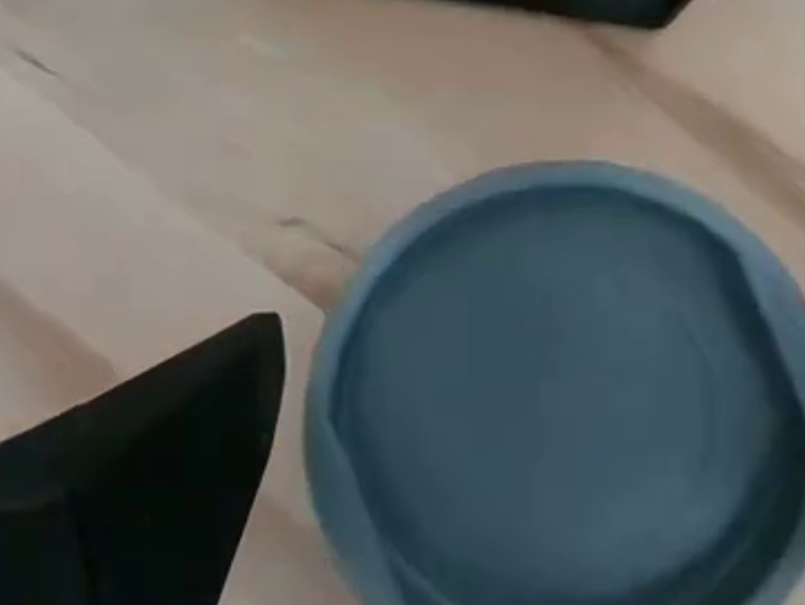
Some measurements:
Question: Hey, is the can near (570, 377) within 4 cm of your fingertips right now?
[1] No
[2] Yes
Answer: [2]

